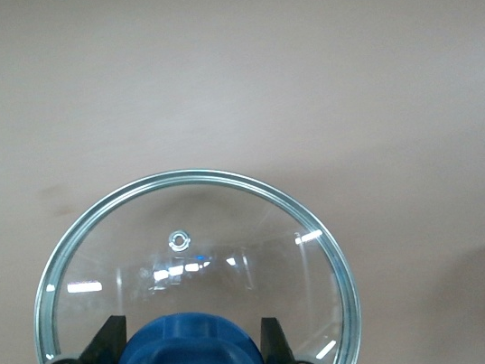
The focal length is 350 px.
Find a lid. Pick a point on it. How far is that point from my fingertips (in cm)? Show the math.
Where the fingertips would meet: pixel (193, 332), depth ≈ 16.4 cm
Lid: pixel (207, 241), depth ≈ 32.2 cm
Ahead = object depth − fingertip depth = 32.2 − 16.4 = 15.8 cm
Right of the fingertips ≈ 0.3 cm
Down from the fingertips ≈ -2.4 cm
Straight-line distance = √(ahead² + right² + down²) = √(15.8² + 0.3² + (-2.4)²) = 16.0 cm
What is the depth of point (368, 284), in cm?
36.1
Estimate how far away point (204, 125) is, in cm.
33.4
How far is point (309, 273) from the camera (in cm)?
32.9
